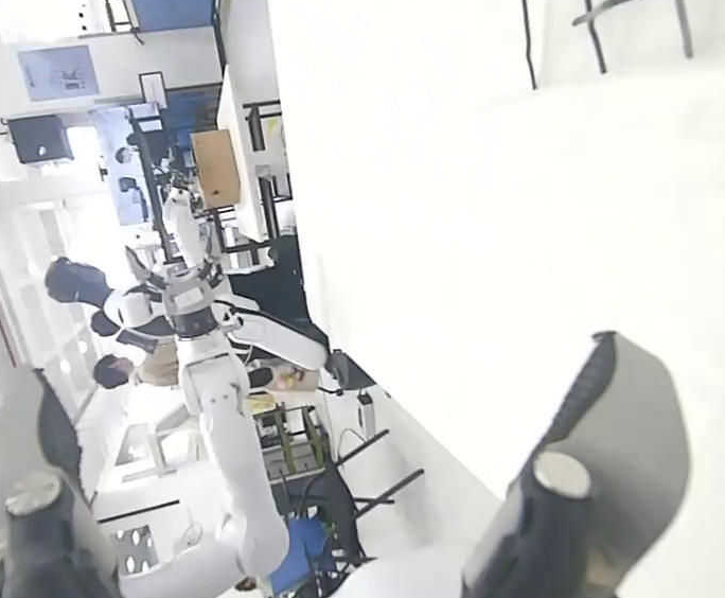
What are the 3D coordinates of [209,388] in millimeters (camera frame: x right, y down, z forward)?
(-224, 134, 676)

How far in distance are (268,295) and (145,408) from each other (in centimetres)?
412.2

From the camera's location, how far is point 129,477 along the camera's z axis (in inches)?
217.54

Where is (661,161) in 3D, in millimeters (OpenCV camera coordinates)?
(110, -49, 199)

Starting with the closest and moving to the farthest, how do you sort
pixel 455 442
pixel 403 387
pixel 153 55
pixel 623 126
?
pixel 623 126 < pixel 455 442 < pixel 403 387 < pixel 153 55

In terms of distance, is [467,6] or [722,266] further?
[467,6]

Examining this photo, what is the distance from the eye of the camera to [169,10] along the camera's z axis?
4.784m

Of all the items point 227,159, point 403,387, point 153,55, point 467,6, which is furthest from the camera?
point 153,55

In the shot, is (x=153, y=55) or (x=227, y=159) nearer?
(x=227, y=159)

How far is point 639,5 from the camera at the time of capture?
0.200 meters

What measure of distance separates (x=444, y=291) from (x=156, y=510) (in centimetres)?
620.0

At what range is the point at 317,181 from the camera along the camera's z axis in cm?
66.8

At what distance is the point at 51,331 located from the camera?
5649 millimetres

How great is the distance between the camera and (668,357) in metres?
0.205

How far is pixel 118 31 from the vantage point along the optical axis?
194.81 inches

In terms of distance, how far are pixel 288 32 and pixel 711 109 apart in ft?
1.977

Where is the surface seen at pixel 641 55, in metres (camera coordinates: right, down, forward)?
(0.102, -0.089, 0.202)

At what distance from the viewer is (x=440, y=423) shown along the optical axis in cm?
41.7

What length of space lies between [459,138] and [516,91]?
0.059 meters

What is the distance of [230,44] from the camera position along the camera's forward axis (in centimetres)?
486.9

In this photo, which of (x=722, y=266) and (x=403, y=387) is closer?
(x=722, y=266)

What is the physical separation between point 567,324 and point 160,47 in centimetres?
599.6

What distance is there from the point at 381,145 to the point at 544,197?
218 millimetres
